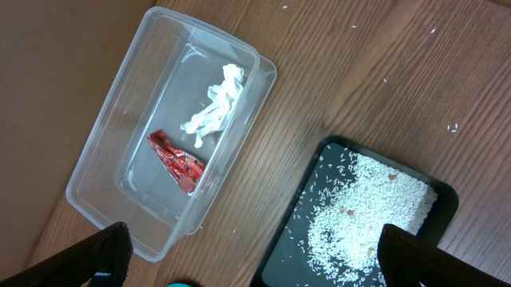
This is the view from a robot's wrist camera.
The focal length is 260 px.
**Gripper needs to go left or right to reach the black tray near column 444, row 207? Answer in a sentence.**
To reach the black tray near column 444, row 207, the hand has to go right.

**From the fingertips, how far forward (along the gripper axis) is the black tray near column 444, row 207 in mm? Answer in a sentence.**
Measured along the approach axis, the fingertips are short of the black tray near column 444, row 207 by 206 mm.

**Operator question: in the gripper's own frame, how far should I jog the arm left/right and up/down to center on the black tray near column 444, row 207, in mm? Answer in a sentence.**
The alignment correction needed for the black tray near column 444, row 207 in the gripper frame is 254 mm right and 151 mm down.

